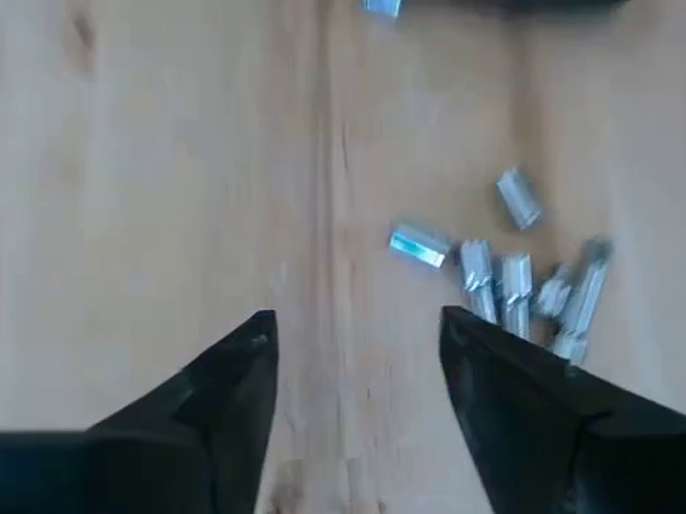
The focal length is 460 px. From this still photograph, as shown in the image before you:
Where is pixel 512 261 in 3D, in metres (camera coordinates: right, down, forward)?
(0.076, 0.002, 0.217)

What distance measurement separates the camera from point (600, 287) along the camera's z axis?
230 mm

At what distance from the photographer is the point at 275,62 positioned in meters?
0.24

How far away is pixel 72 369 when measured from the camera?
0.21 metres

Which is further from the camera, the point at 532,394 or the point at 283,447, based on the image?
the point at 283,447

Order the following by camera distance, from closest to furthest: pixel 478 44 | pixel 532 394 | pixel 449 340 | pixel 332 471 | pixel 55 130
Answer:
pixel 532 394
pixel 449 340
pixel 332 471
pixel 55 130
pixel 478 44

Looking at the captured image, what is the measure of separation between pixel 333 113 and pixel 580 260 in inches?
5.58

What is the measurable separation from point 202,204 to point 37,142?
0.304 feet

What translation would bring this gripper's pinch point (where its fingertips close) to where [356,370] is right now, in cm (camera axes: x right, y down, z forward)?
(0.3, 3.5, 10.6)

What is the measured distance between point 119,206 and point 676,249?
0.28 metres

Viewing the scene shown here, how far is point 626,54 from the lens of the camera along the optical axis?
0.26 meters

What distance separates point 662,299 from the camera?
23.2 centimetres

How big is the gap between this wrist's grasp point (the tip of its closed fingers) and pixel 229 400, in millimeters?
45

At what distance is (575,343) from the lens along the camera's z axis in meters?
0.22

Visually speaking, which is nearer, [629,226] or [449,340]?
[449,340]

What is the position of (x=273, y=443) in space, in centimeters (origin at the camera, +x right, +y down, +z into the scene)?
(-3.2, 8.4, 20.8)

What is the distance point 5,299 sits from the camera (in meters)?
0.21

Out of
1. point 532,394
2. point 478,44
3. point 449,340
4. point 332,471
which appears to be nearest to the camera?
point 532,394

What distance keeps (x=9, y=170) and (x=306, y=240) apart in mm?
155

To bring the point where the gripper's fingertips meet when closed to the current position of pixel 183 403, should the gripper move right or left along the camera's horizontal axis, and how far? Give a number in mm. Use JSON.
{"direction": "left", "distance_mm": 25}

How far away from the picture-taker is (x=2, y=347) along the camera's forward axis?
206 millimetres

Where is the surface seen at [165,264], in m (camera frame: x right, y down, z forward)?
(-0.086, 0.004, 0.219)

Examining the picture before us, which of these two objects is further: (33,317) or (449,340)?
(33,317)

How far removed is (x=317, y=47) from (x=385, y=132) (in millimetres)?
59

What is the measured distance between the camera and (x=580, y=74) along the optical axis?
0.25 meters

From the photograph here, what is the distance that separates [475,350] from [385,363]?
0.13 m

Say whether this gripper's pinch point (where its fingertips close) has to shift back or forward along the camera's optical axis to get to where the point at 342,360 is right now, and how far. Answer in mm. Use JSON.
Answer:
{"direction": "forward", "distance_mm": 107}
